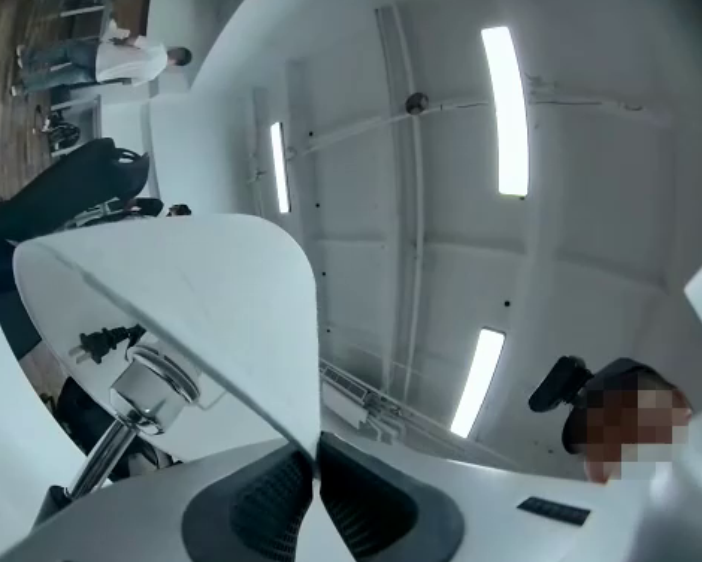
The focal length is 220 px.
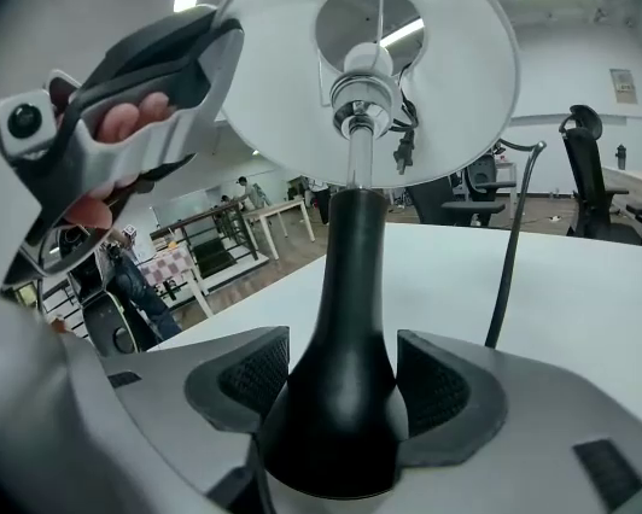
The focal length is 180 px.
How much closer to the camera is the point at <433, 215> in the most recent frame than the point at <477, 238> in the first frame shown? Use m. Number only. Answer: 1.42
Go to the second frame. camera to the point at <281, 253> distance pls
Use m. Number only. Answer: 2.99
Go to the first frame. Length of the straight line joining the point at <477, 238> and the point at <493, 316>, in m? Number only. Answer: 0.84
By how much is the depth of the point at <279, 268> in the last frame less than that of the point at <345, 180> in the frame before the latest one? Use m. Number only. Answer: 0.55
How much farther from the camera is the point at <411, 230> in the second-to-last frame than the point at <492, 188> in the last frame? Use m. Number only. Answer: 1.83
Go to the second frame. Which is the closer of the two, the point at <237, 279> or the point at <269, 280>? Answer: point at <269, 280>
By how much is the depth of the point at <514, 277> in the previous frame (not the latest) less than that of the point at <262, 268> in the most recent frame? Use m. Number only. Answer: 0.56
